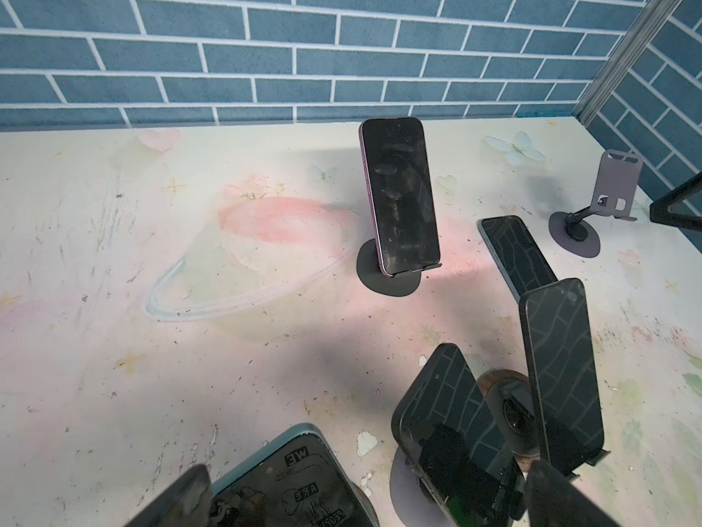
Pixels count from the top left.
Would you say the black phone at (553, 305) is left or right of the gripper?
right
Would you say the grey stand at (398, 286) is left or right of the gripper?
right
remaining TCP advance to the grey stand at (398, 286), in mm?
290mm
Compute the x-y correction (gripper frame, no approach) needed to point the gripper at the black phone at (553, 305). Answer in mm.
right 155mm, down 37mm
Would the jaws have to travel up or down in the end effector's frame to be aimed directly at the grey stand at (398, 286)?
down
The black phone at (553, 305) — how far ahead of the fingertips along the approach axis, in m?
0.162m
